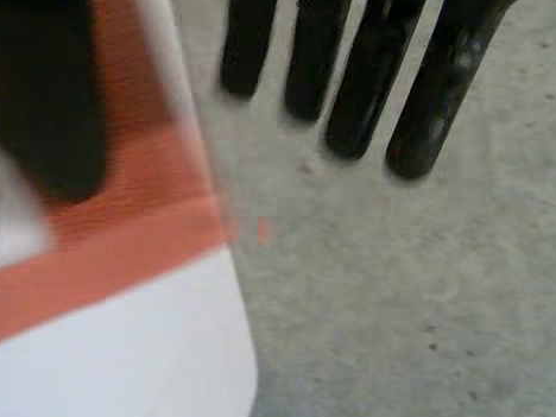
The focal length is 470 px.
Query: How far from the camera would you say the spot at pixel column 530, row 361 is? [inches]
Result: 21.2 inches or so.
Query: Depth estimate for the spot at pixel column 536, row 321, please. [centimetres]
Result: Depth: 52.9 centimetres.
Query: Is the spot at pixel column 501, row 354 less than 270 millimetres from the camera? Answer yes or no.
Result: no
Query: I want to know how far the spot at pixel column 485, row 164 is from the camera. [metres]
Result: I'd estimate 0.504 metres.
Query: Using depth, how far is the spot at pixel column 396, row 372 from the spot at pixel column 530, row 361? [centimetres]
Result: About 14.6 centimetres apart.
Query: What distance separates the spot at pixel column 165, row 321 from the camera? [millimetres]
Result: It's roughly 372 millimetres from the lens.
